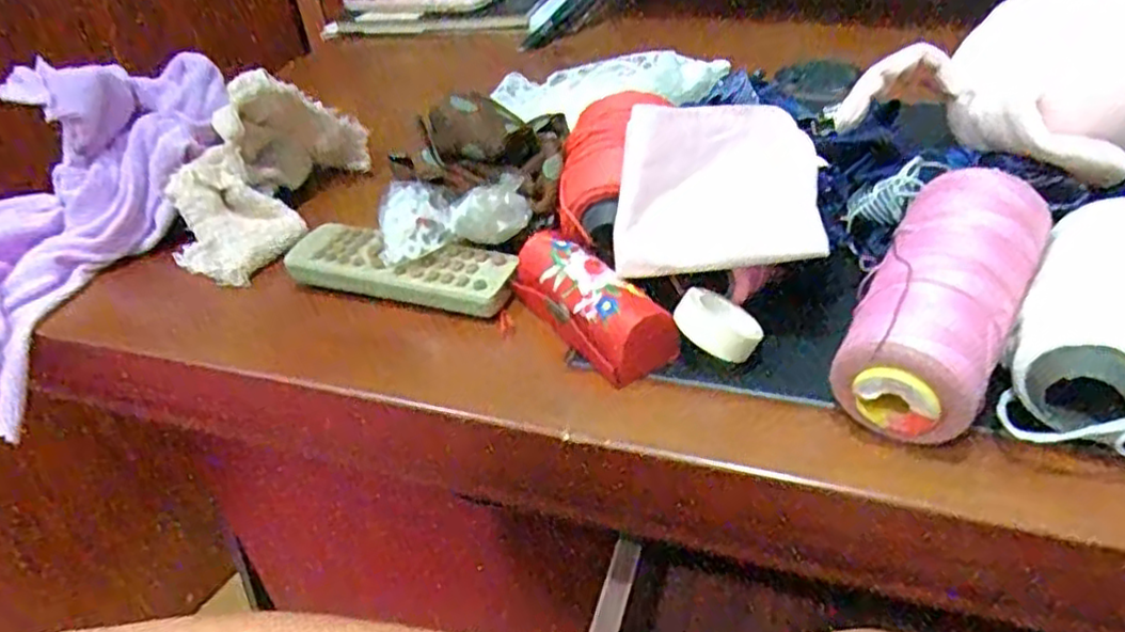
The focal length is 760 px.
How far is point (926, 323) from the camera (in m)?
0.266
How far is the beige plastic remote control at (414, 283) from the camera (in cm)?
38.6
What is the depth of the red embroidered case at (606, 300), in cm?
33.9
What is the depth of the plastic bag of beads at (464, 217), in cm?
37.9
